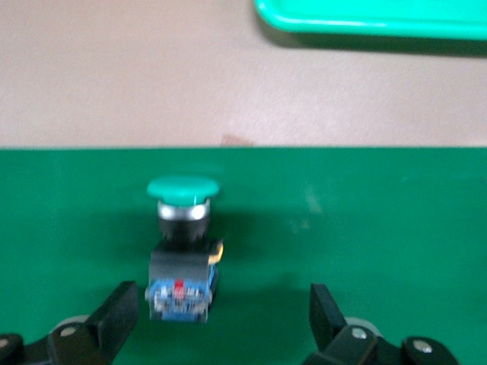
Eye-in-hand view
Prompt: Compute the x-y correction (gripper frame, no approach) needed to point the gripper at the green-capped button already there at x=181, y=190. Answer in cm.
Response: Move the gripper 2.5 cm to the left and 5.6 cm up.

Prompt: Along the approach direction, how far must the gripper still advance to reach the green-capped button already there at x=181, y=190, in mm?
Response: 6 mm more.

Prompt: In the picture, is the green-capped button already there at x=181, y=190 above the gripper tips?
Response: Yes.

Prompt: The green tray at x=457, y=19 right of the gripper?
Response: Yes.

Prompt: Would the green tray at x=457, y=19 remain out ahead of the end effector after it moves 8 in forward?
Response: No.

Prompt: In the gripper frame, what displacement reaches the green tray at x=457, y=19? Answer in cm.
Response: In gripper coordinates, the offset from the fingertips to the green tray at x=457, y=19 is 18.2 cm to the right, 18.2 cm up and 9.0 cm forward.

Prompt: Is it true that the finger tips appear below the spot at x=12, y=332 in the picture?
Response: No.

